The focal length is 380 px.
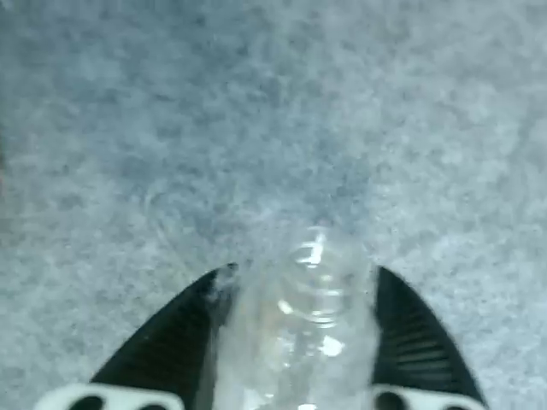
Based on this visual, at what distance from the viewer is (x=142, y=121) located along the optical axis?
118 millimetres

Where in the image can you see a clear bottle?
(312, 328)

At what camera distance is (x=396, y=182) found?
0.126 metres

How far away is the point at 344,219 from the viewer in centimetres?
13.0

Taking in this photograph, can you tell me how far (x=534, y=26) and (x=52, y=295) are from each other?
0.180 m

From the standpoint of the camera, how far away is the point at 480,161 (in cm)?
12.3

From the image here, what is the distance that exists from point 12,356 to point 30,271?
4.3cm

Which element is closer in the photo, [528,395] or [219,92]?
[219,92]

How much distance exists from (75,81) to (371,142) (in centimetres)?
9.1

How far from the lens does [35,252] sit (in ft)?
0.440

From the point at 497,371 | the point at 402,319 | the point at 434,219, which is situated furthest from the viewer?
the point at 497,371

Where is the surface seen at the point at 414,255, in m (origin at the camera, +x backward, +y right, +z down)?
(-0.136, 0.046, 0.018)

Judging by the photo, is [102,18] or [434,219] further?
[434,219]

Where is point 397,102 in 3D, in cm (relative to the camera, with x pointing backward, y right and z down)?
(-11.7, 3.5, -3.1)

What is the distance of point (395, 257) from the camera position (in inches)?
5.35

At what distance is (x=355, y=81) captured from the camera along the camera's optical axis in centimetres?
11.5

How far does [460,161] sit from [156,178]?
97 mm

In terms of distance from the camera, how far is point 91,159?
122mm
